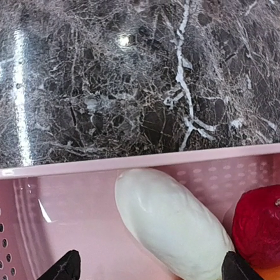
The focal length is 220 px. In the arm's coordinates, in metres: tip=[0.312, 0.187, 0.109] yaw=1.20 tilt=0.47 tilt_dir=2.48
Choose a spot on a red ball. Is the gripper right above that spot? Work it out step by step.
Red ball: pixel (268, 223)
Spot straight below the gripper: (141, 229)
Offset right in the picture ~ 0.091 m
Offset up in the picture ~ 0.000 m
Picture right, in the arm's axes = (cos(yaw), sin(yaw)) = (cos(1.20), sin(1.20)) = (0.362, 0.932)
Picture up, in the arm's axes = (-sin(yaw), cos(yaw)) = (-0.932, 0.362)
Move = offset right * picture right + offset up * picture up = 0.091 * (0.362, 0.932) + 0.000 * (-0.932, 0.362) = (0.033, 0.085) m
New position = tip + move = (0.312, 0.187) + (0.033, 0.085) = (0.345, 0.272) m
Distance to move = sqrt(0.033**2 + 0.085**2) = 0.091 m
Lined up (within 0.02 m)? 0.091 >= 0.02, so no
